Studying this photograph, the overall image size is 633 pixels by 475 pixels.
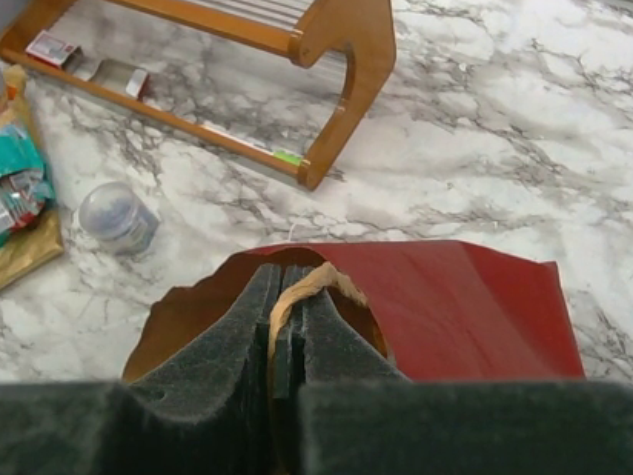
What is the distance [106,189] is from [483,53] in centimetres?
42.1

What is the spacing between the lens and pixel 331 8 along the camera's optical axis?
49.3cm

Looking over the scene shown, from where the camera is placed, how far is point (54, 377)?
56.9cm

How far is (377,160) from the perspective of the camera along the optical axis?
61.0cm

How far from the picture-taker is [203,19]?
52.0 cm

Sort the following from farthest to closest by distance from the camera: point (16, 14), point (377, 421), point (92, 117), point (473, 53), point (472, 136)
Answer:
point (16, 14)
point (92, 117)
point (473, 53)
point (472, 136)
point (377, 421)

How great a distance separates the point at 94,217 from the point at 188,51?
0.266 m

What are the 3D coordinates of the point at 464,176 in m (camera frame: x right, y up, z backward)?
(0.143, 0.060, -0.583)

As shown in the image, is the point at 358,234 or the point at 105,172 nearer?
the point at 358,234

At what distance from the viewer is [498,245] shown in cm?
54.4

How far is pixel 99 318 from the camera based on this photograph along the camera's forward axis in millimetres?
588

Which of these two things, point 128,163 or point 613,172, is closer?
point 613,172

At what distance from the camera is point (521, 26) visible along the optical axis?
654 mm

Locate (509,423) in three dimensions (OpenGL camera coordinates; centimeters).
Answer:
(1.1, -1.0, -3.4)

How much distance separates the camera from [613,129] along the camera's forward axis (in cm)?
57.5

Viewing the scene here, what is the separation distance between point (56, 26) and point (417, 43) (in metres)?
0.496

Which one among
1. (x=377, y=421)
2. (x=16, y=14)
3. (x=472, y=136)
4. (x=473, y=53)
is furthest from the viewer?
(x=16, y=14)

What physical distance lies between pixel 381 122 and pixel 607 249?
0.821 feet

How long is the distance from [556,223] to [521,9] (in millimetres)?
274

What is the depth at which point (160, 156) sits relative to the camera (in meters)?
0.667

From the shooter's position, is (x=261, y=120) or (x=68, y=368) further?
(x=261, y=120)

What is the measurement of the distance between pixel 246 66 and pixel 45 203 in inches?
10.74

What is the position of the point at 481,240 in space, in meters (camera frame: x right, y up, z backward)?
(0.149, -0.002, -0.548)
